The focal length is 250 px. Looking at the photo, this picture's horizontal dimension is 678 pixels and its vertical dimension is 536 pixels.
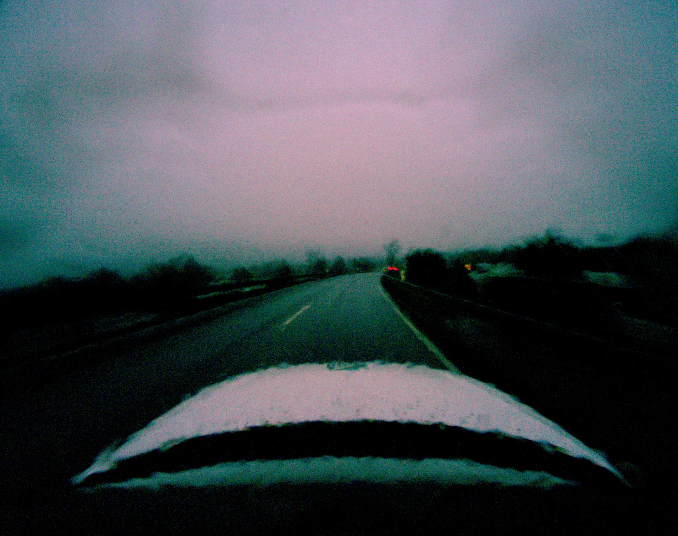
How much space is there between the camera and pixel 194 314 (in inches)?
316

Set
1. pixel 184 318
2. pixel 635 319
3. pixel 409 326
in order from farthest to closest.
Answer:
1. pixel 184 318
2. pixel 409 326
3. pixel 635 319

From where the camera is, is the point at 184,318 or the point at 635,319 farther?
the point at 184,318

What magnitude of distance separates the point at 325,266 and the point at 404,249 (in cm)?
2436

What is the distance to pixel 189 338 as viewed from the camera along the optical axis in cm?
543

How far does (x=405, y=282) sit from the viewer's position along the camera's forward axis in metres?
13.5

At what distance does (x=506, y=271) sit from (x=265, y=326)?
6.15 m

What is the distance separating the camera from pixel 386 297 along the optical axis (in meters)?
12.6

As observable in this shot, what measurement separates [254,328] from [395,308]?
5054 mm

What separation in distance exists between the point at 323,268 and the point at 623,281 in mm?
34371

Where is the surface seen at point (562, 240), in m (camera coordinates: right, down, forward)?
(16.34, -1.92, 18.92)

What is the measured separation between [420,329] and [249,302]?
11119 mm

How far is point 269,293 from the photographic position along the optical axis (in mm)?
15156

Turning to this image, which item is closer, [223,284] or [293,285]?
[223,284]

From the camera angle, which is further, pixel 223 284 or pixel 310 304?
pixel 223 284

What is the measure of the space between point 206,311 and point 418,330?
23.0ft

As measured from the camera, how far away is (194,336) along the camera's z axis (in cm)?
544

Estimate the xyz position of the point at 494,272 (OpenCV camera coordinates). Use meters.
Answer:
(3.87, 0.16, 6.51)

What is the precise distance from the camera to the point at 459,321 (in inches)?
242

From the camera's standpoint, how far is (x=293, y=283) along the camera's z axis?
2289 cm

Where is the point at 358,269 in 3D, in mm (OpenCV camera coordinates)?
(3632, 666, 62298)

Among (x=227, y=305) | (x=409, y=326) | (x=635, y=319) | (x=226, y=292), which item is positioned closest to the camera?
(x=635, y=319)

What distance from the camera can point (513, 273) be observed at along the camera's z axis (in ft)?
19.2
